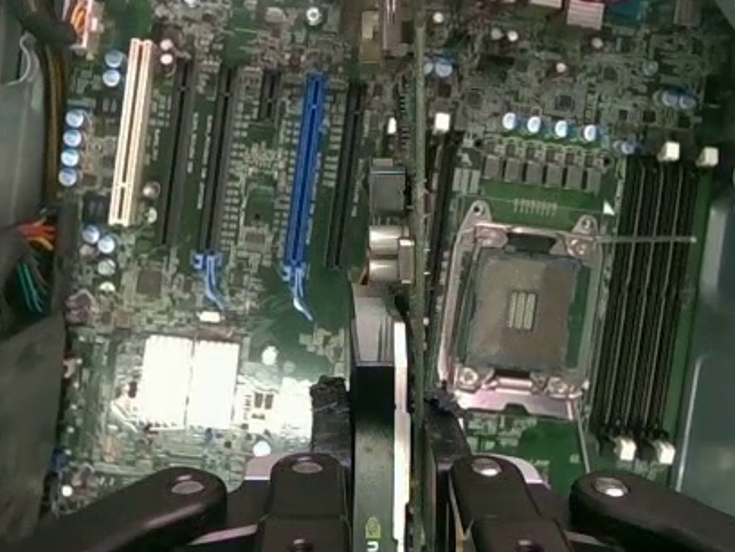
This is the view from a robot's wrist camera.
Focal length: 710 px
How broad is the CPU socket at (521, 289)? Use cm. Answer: Best guess: 7.7cm.
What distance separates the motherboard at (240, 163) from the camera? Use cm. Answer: The camera is 34.1cm from the motherboard at (240, 163).
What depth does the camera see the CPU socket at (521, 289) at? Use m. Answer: The CPU socket at (521, 289) sits about 0.353m away.
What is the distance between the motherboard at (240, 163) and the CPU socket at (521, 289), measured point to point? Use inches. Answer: I get 6.0in.
